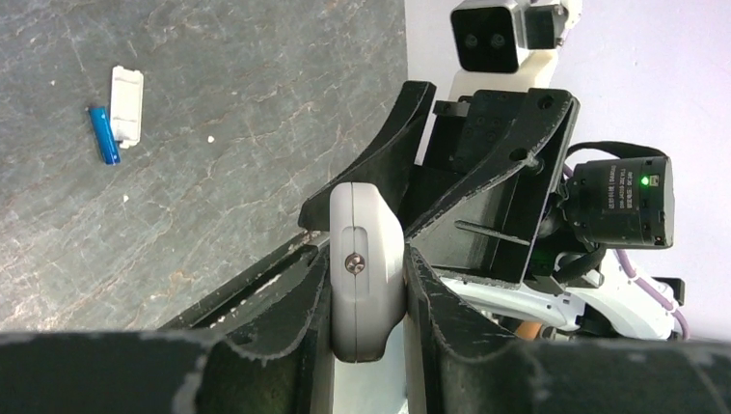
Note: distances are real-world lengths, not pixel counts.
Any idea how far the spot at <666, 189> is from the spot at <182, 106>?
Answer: Roughly 375 mm in a straight line.
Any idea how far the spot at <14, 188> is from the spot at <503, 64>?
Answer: Roughly 322 mm in a straight line.
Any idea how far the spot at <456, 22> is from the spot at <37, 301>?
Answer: Roughly 338 mm in a straight line.
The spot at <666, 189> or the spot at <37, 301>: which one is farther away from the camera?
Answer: The spot at <37, 301>, I'd say.
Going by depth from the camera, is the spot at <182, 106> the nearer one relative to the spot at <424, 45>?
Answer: Yes
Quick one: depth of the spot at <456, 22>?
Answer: It's about 243 mm away.
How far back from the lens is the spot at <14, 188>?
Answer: The depth is 276 mm.
